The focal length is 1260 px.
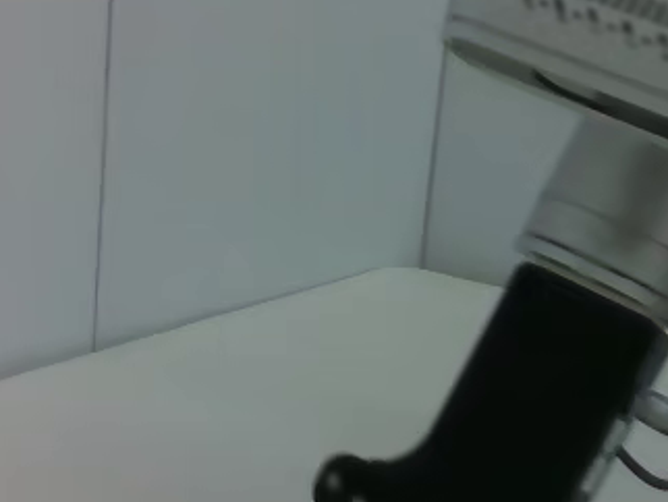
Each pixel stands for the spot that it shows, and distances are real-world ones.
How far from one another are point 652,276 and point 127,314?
1.576 ft

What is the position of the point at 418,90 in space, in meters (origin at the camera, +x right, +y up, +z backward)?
(0.066, 0.126, -0.997)

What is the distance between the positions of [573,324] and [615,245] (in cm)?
2.2

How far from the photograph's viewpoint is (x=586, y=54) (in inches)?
11.39

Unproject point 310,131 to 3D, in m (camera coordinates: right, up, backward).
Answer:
(-0.016, 0.082, -0.877)

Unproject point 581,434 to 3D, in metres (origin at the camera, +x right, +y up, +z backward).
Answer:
(0.063, -0.047, -0.318)

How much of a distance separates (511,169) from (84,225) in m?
0.419

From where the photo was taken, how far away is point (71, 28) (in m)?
0.662

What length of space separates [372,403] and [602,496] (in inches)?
5.83

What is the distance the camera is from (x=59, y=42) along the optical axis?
65.7 cm

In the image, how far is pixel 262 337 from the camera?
0.792 meters

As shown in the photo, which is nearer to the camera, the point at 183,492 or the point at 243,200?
the point at 183,492

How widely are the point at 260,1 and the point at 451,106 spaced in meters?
0.274

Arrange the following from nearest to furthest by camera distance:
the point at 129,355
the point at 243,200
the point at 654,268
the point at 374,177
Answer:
the point at 654,268, the point at 129,355, the point at 243,200, the point at 374,177

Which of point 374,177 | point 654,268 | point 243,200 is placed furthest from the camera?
point 374,177

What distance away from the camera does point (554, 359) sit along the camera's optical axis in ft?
1.052

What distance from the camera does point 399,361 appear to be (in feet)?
2.533

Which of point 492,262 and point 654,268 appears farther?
point 492,262

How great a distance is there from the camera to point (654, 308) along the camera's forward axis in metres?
0.315

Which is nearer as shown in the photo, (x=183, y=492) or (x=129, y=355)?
(x=183, y=492)

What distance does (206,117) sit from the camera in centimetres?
77.3

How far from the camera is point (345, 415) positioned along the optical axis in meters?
0.664

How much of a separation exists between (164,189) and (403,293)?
25.0cm
